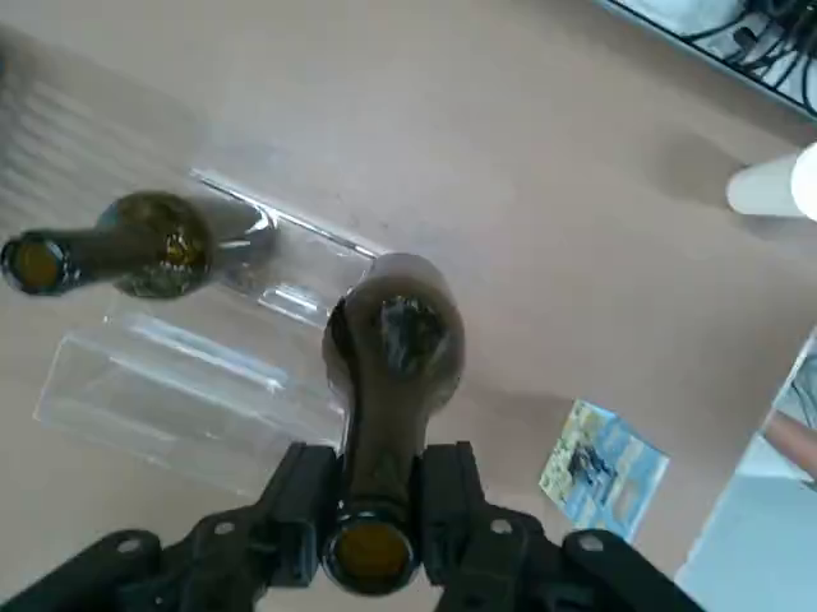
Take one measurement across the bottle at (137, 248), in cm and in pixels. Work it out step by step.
Physical span ≈ 6.3 cm
Edges: (137, 193), (137, 296)
Span in pixels = 296 − 193 = 103 px
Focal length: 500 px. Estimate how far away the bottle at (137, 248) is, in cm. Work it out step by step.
Distance = focal length × physical span ÷ span in pixels = 500 × 6.3 ÷ 103 = 30.6 cm
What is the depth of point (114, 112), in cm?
50.9
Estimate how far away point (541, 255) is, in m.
0.576
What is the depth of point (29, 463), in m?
0.553
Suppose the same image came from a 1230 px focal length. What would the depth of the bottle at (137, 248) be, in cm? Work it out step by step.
Distance = focal length × physical span ÷ span in pixels = 1230 × 6.3 ÷ 103 = 75.2 cm
